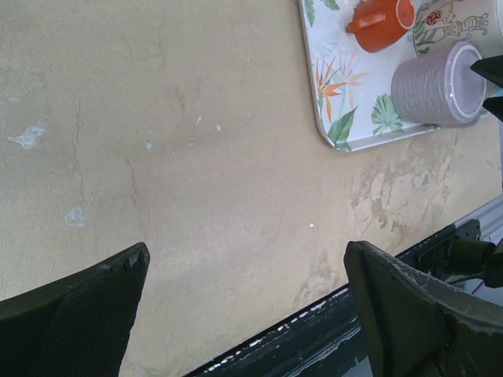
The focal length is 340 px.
Input: If you covered the half of the photo that does show the handle at pixel column 369, row 20, which half would stay visible, right or left?
[A] left
[B] right
Output: [A] left
Input: Would the patterned tray at pixel column 360, row 123 be left of centre in a horizontally flipped copy of this image?
[A] yes
[B] no
Output: [A] yes
Input: Is there more horizontal room between the handle at pixel column 369, row 20 and the left edge of the photo than between it and the right edge?
[A] yes
[B] no
Output: [A] yes
